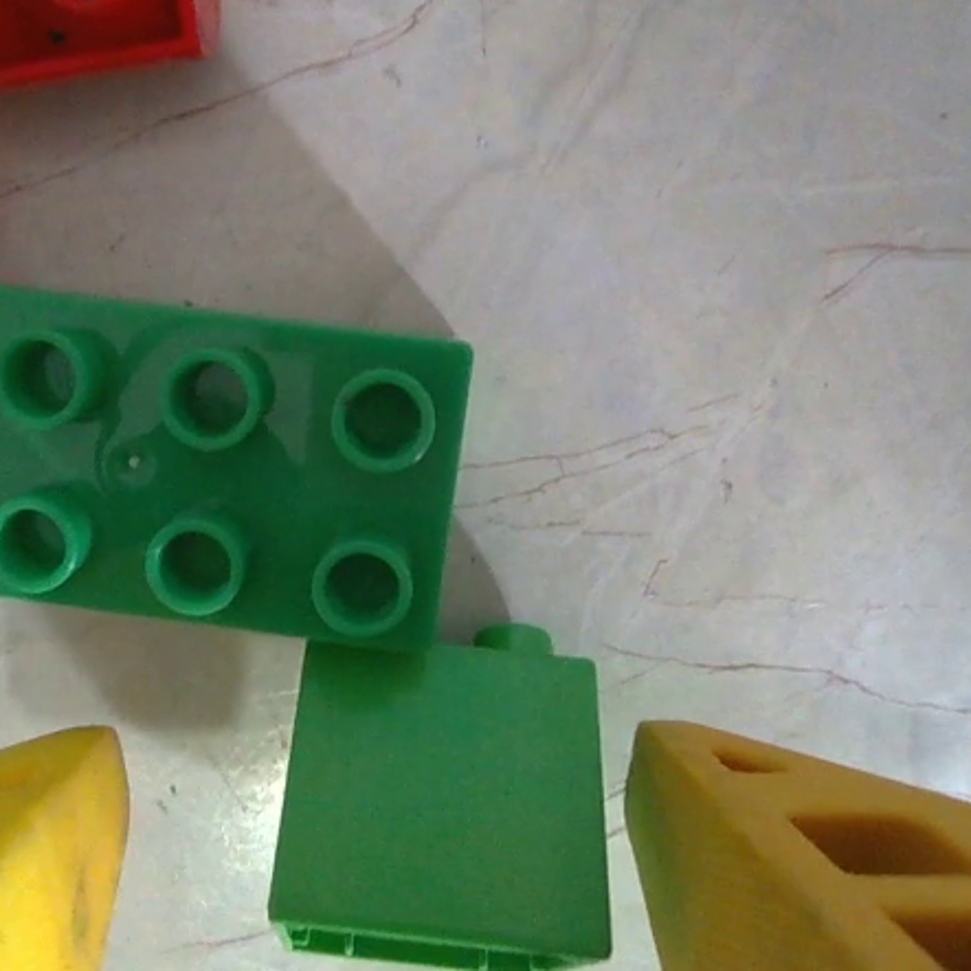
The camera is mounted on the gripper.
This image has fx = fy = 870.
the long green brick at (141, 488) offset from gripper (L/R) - left: 0.02 meters
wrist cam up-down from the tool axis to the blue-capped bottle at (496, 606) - not in the image
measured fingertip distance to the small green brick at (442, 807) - 0.01 meters
